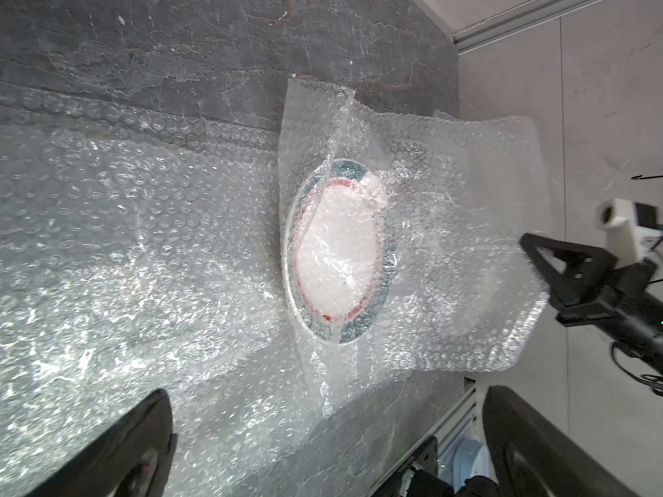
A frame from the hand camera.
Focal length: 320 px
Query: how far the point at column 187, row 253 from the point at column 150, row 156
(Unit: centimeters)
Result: 7.4 centimeters
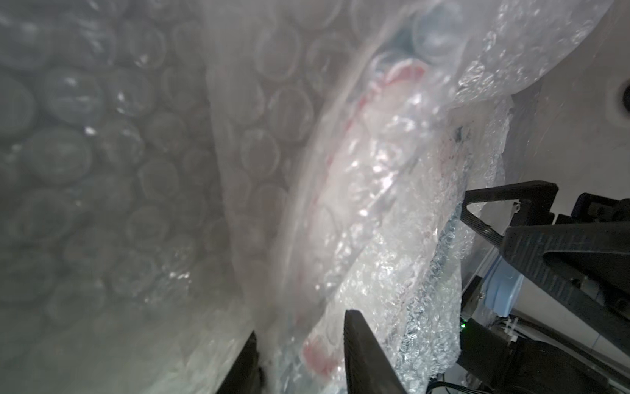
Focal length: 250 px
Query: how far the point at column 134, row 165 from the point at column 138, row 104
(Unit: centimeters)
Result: 1.7 centimeters
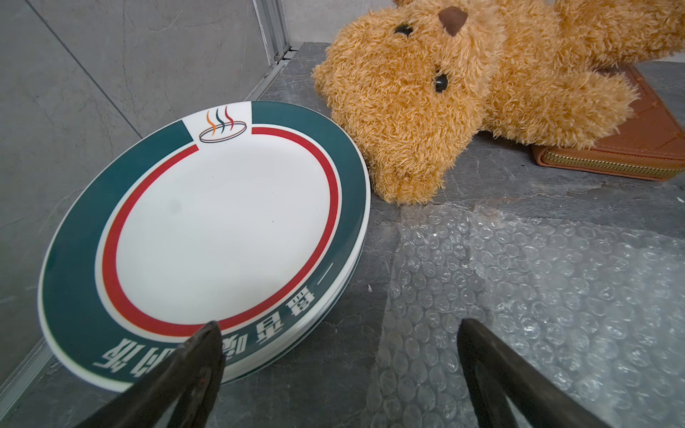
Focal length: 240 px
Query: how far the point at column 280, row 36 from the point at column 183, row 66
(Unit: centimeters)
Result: 19.2 centimeters
